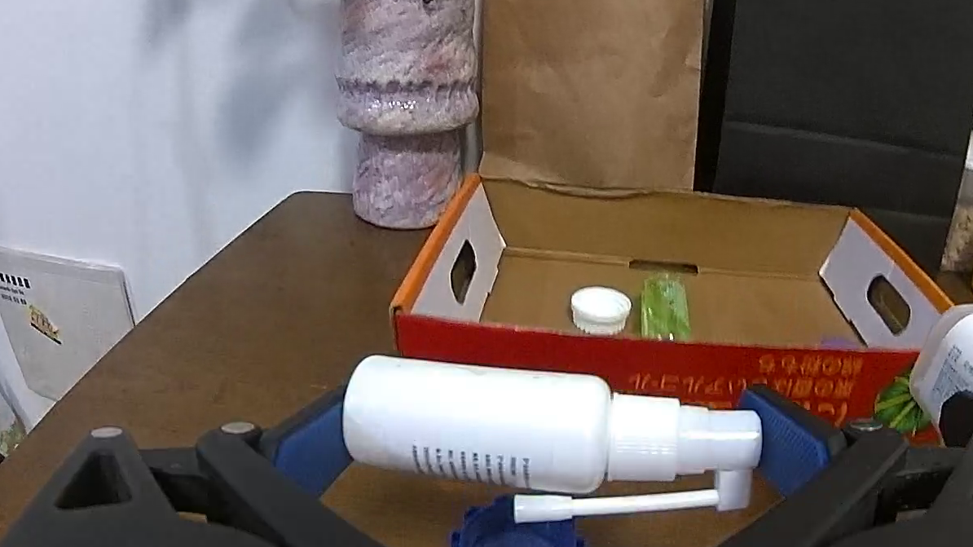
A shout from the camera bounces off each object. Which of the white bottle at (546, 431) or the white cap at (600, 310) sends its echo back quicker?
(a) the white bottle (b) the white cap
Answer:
(a)
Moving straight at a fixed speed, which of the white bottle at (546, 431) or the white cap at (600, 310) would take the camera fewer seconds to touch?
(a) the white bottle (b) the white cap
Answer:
(a)
